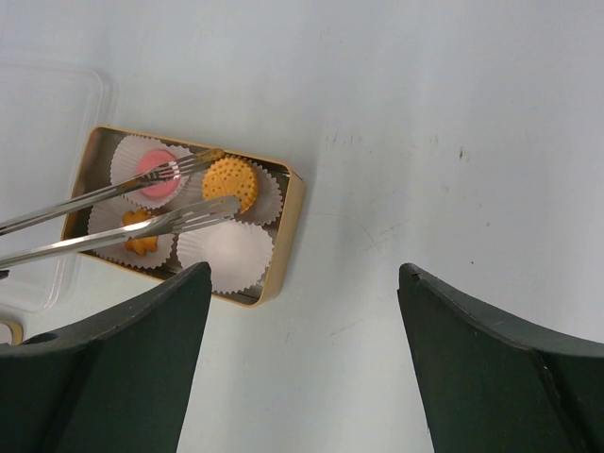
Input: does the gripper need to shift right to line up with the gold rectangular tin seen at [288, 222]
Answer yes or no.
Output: No
